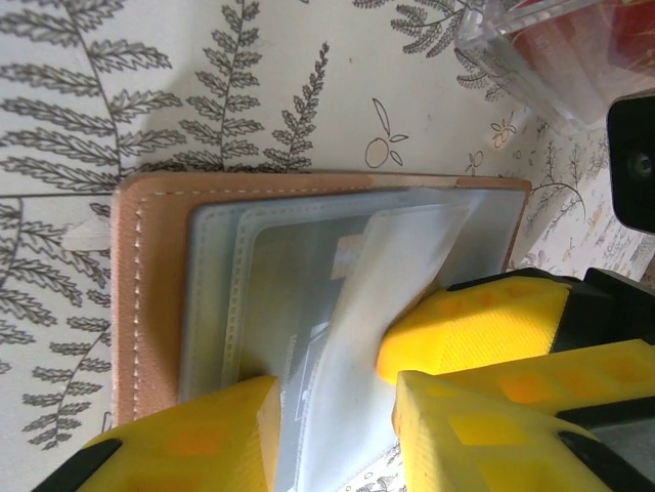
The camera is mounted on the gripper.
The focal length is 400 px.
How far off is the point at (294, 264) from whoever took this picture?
The camera is 91 mm from the point at (294, 264).
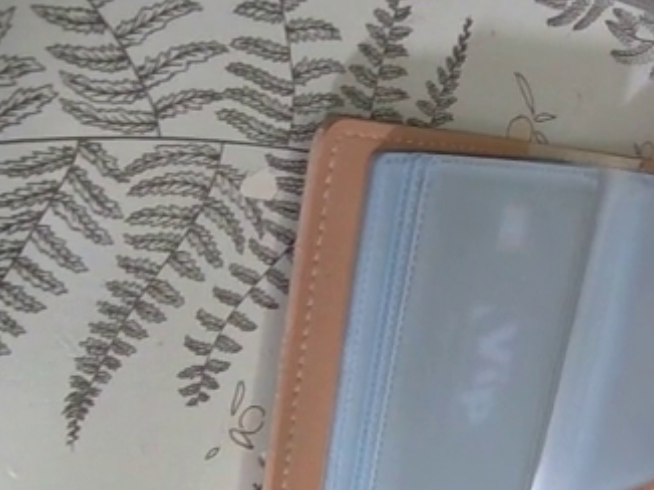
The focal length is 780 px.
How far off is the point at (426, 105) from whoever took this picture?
The camera is 161 mm from the point at (426, 105).
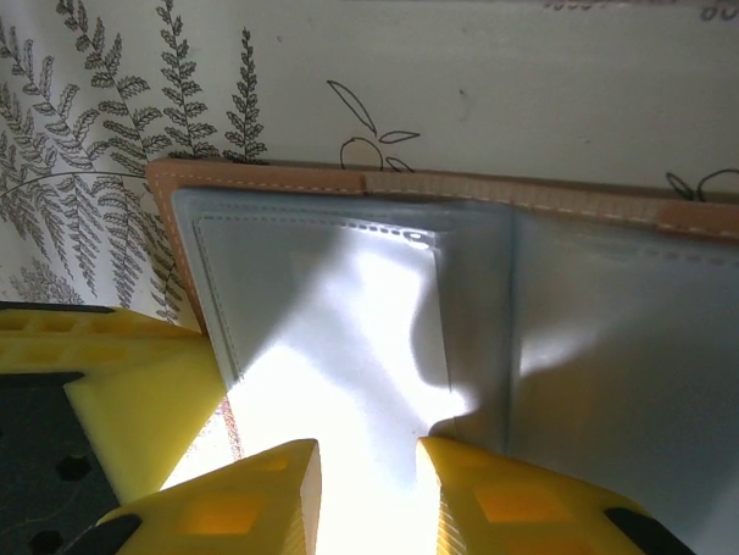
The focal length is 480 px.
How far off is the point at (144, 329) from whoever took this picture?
The camera is 124 mm from the point at (144, 329).
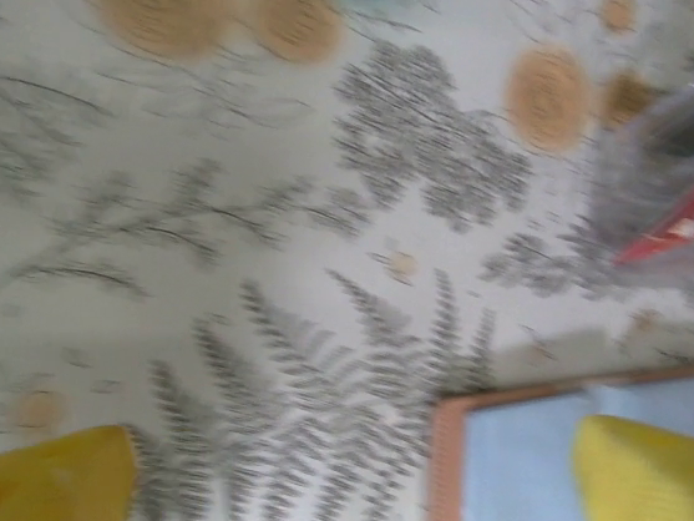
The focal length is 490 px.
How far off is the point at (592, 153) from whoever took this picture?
The camera is 207 mm from the point at (592, 153).
